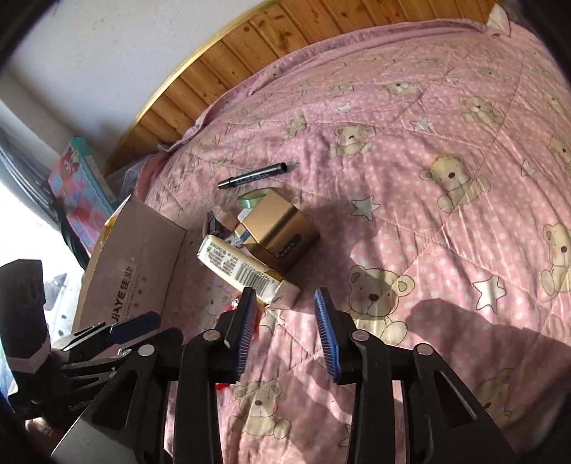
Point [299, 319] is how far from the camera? That's 0.170m.
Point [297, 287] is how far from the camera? That's 0.177m.
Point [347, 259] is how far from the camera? That's 0.172m.
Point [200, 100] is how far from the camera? That's 0.567m.
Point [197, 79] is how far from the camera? That's 0.499m.
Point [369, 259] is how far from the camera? That's 0.160m.
